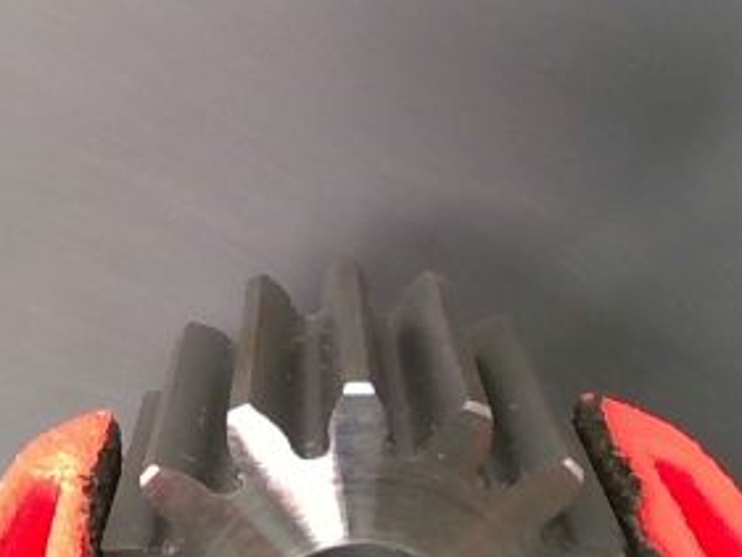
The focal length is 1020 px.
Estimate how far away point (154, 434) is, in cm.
8.1
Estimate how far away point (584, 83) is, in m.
0.122
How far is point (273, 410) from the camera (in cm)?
7.7
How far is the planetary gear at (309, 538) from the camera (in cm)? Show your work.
Actual span ≈ 3.9 cm
Edges: (104, 543), (619, 531)
Apparent span = √((619 - 104)² + (543 - 531)²) = 515 px
Distance from the camera = focal length × actual span / apparent span = 1020 × 3.9 / 515 = 7.7 cm
